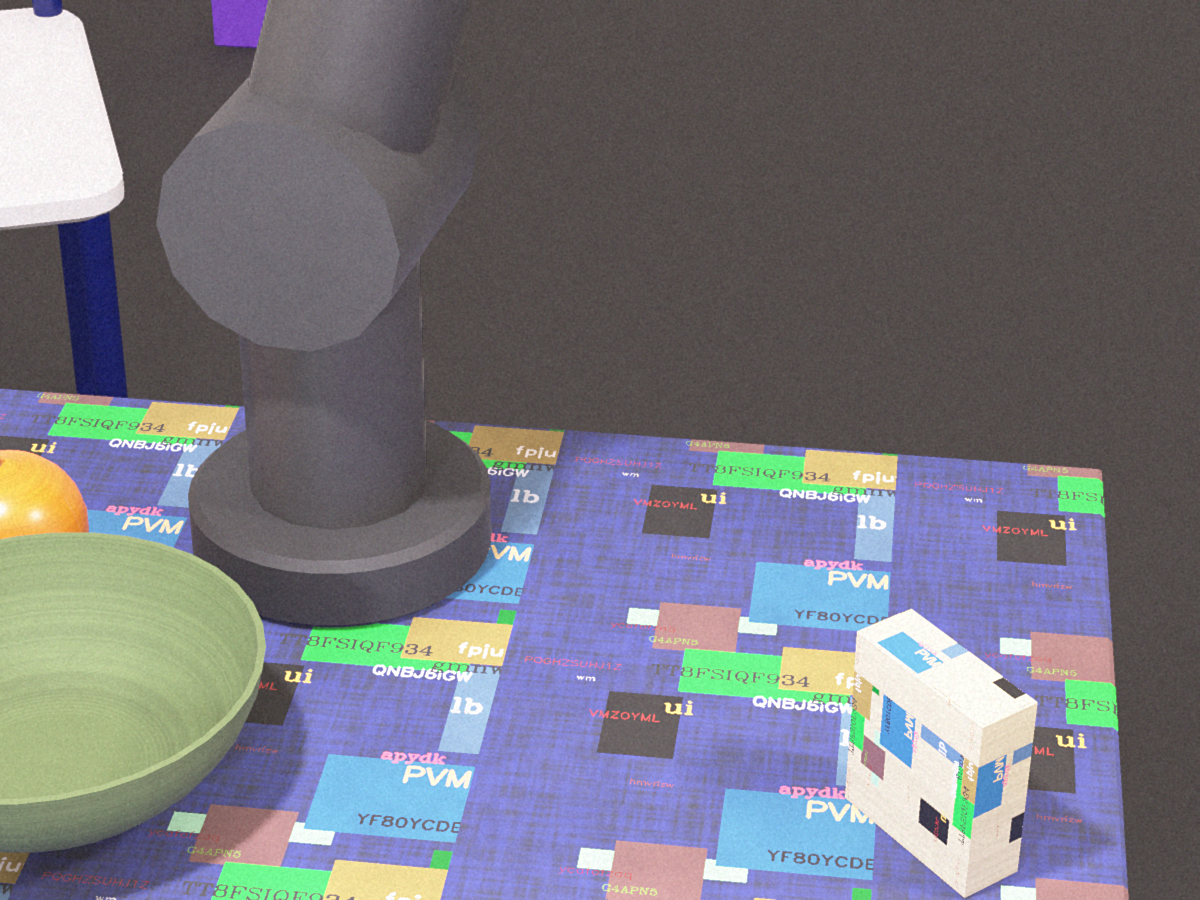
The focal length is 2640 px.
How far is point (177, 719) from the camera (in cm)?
107.5
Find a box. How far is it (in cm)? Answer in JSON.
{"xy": [939, 751], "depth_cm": 98.5}
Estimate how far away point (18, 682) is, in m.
1.095
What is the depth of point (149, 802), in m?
0.982
